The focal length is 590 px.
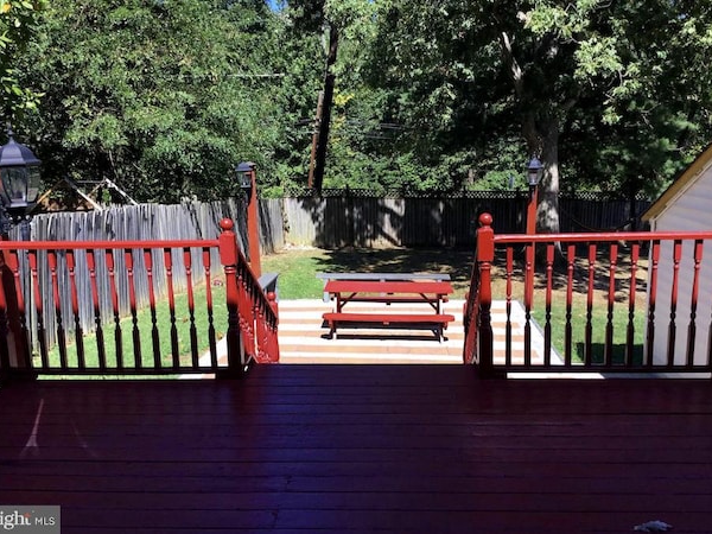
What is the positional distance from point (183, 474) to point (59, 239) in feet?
20.5

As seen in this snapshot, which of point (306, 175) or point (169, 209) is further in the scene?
point (306, 175)

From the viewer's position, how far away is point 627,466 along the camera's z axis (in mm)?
2559

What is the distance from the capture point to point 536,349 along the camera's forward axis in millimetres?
7271

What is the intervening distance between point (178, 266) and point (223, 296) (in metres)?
1.29

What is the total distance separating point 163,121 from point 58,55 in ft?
5.99

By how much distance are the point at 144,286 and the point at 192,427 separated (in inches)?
293

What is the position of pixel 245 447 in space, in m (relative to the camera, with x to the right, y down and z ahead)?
(-0.52, 0.85, 2.79)

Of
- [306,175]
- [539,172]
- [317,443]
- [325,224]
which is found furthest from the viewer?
[306,175]

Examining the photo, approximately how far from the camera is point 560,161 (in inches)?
627

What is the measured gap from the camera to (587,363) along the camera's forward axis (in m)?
3.53

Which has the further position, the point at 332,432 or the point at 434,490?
the point at 332,432

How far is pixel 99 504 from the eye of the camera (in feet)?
7.70

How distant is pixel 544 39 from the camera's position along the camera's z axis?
39.6ft

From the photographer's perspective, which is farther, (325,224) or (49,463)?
(325,224)

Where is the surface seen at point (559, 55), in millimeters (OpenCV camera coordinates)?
(4237, -4410, 12322)

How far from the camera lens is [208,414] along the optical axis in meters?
3.18

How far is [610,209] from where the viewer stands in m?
17.7

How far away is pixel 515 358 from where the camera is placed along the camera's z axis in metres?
7.25

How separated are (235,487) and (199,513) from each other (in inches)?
8.3

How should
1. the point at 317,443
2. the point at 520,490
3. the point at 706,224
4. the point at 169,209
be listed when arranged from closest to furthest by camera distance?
the point at 520,490 → the point at 317,443 → the point at 706,224 → the point at 169,209

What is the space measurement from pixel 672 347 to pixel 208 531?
9.20ft

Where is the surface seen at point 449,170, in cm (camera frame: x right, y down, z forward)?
(389, -404, 2470)
